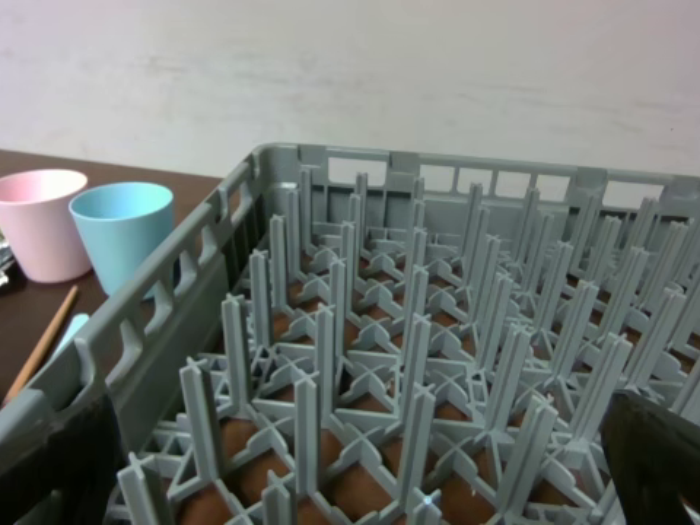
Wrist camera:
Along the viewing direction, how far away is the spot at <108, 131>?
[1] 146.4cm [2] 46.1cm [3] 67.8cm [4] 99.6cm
[3]
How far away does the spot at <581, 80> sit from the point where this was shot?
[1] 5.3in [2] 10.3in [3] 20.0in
[3]
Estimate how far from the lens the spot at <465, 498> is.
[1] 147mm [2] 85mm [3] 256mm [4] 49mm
[3]
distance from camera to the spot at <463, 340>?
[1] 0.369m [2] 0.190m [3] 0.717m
[1]
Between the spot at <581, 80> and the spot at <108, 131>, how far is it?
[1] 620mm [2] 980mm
[1]
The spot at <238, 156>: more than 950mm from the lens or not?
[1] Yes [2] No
[2]
